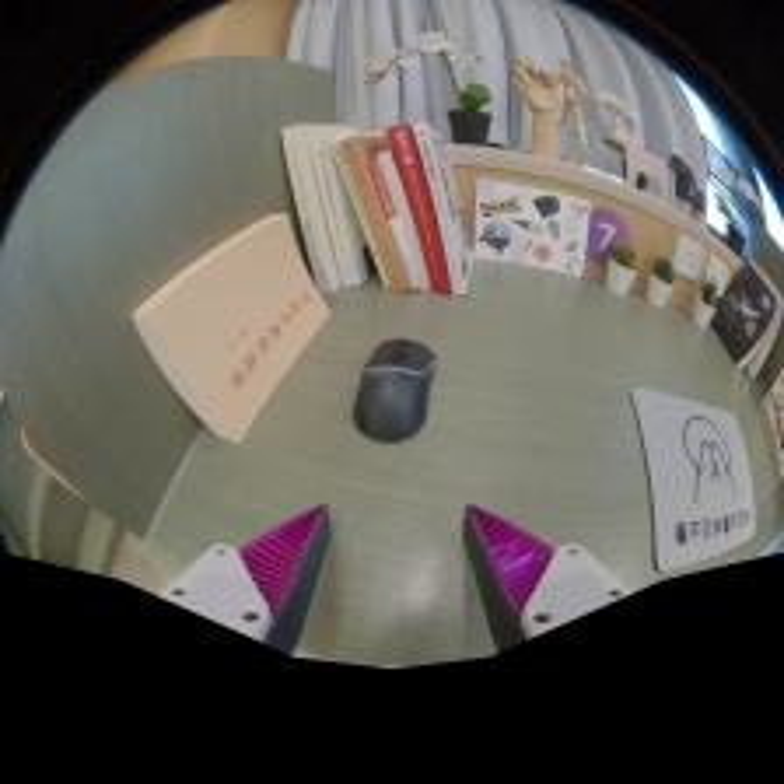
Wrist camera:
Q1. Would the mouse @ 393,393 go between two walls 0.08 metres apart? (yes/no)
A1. Yes

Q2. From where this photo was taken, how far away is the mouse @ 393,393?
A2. Along the camera's viewing axis, the mouse @ 393,393 is 0.240 metres out.

